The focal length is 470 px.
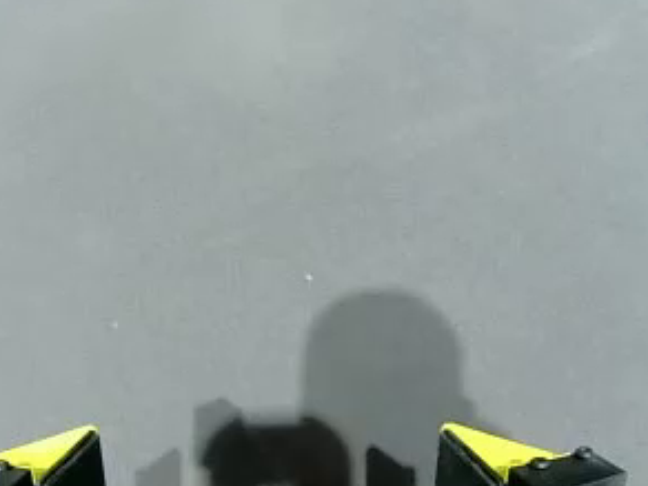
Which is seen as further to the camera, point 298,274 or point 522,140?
point 522,140

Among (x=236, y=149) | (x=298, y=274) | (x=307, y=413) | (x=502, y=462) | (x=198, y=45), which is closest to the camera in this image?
(x=502, y=462)

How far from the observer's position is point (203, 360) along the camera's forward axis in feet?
0.69

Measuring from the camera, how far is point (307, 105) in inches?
10.31

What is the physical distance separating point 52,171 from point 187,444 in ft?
0.58

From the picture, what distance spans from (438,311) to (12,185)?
25.6 cm

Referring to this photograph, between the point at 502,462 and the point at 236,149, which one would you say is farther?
the point at 236,149

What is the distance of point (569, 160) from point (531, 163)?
0.03m

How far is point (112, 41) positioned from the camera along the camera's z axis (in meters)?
0.28

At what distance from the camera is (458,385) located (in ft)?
0.68

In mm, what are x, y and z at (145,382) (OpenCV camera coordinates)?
(-84, 66, 206)

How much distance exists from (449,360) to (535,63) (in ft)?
0.68

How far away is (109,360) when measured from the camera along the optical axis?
208 millimetres

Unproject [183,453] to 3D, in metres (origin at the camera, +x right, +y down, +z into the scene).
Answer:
(-0.063, 0.097, 0.194)

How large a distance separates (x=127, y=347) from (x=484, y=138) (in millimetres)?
223

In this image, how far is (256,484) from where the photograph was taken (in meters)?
0.19

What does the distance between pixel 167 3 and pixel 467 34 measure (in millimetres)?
211

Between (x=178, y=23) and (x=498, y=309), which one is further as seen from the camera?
(x=178, y=23)

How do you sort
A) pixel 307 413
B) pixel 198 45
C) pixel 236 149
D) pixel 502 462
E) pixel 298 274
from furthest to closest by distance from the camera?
pixel 198 45
pixel 236 149
pixel 298 274
pixel 307 413
pixel 502 462

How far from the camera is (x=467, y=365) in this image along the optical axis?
21.2 centimetres

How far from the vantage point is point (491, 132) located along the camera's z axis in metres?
0.26

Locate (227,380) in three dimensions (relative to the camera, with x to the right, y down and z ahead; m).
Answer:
(-0.044, 0.063, 0.207)

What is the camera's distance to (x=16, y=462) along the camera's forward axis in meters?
0.07
